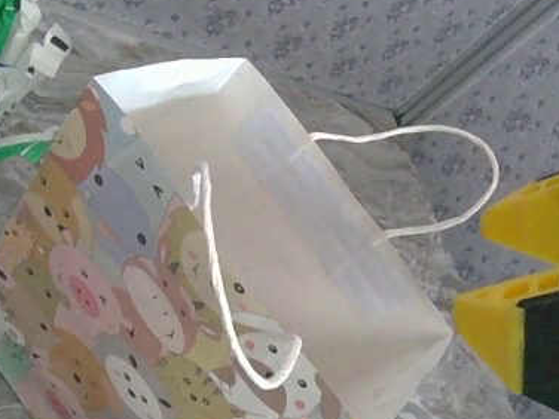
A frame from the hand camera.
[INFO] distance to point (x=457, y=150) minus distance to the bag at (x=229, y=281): 75.4 centimetres.
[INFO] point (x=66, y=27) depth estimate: 66.7 centimetres.
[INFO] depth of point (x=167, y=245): 27.9 centimetres.
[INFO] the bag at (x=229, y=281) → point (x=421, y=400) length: 51.5 centimetres.
